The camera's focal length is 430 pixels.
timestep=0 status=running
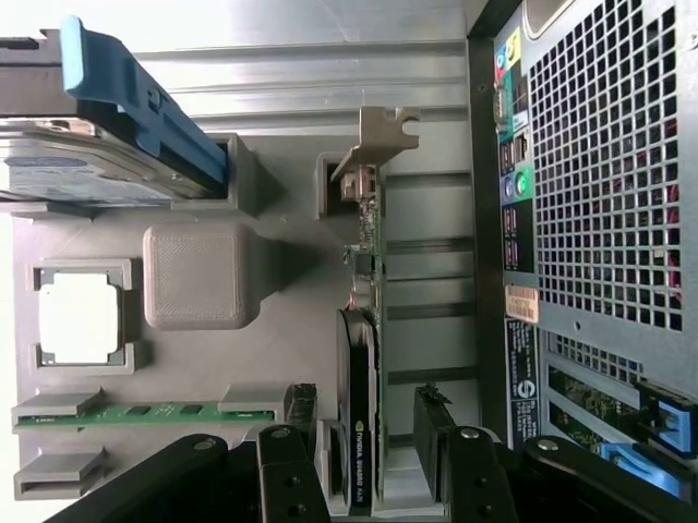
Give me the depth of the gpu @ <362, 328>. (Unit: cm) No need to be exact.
about 18 cm
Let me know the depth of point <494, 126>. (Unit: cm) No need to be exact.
about 24 cm
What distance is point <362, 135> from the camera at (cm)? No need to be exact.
about 13 cm
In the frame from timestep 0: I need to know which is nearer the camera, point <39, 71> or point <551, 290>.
point <39, 71>
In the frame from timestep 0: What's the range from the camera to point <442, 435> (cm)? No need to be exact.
about 11 cm
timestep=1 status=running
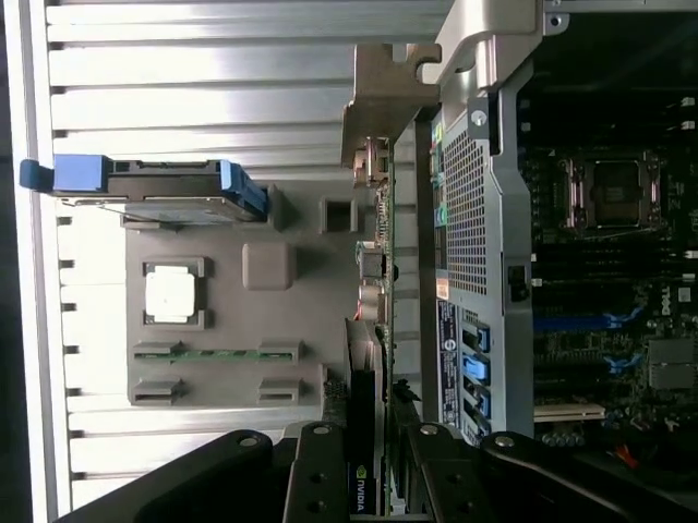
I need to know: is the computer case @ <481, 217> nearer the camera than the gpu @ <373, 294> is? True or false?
false
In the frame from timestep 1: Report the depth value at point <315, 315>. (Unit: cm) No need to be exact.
about 40 cm
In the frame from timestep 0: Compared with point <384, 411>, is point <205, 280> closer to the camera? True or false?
true
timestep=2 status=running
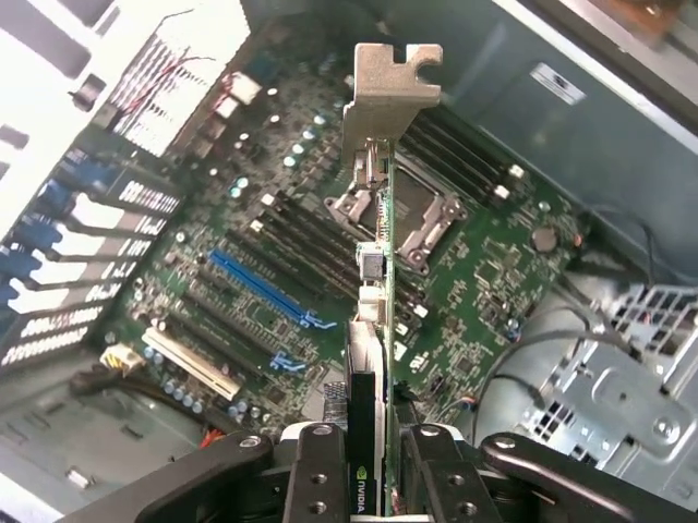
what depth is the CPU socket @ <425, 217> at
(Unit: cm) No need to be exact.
about 35 cm
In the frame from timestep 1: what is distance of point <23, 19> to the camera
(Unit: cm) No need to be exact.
about 39 cm
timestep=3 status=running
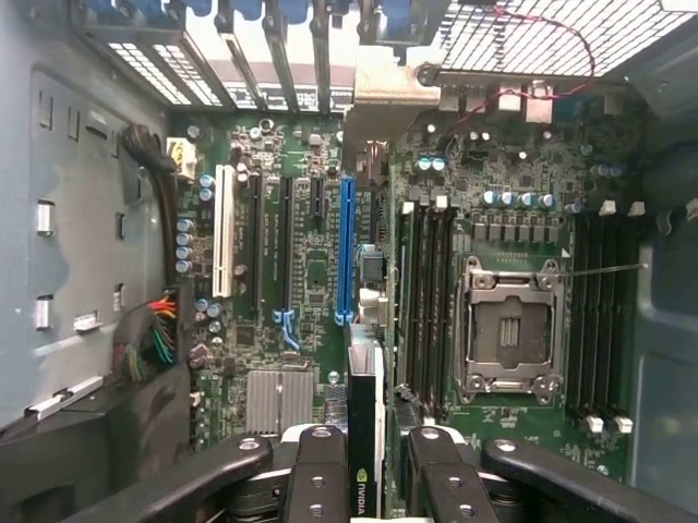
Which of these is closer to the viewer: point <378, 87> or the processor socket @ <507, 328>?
point <378, 87>
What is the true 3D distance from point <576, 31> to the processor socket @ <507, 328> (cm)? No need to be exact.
about 18 cm
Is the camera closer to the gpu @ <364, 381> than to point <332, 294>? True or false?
true
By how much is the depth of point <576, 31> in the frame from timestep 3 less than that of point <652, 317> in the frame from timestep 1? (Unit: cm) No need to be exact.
21 cm
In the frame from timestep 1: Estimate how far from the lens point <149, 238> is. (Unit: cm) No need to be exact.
about 39 cm
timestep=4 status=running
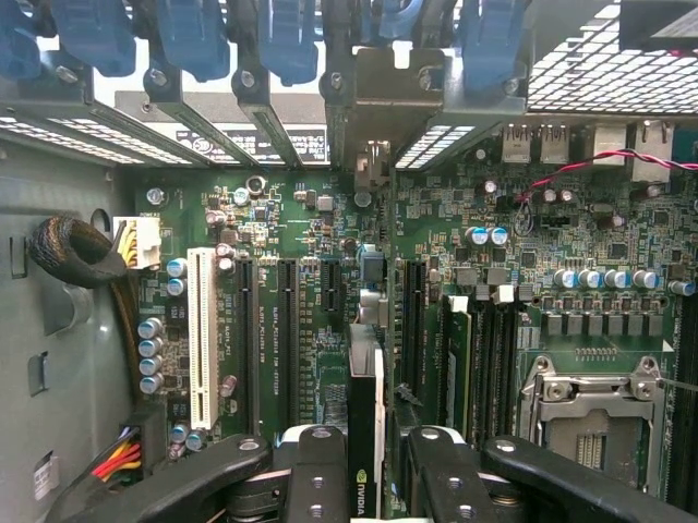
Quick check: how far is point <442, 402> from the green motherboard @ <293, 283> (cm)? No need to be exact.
about 10 cm
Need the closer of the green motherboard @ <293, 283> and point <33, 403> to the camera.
point <33, 403>
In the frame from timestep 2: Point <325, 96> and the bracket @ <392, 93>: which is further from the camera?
point <325, 96>
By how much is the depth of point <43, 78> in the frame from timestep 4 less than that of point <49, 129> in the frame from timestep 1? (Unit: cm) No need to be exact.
30 cm
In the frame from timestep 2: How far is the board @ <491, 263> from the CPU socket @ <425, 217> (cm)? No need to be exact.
about 7 cm
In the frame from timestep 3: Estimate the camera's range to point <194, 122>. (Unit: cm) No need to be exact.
about 29 cm
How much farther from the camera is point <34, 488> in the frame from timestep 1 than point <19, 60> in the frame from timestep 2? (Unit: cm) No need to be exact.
6 cm
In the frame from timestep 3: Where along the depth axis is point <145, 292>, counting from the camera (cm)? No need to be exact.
about 26 cm
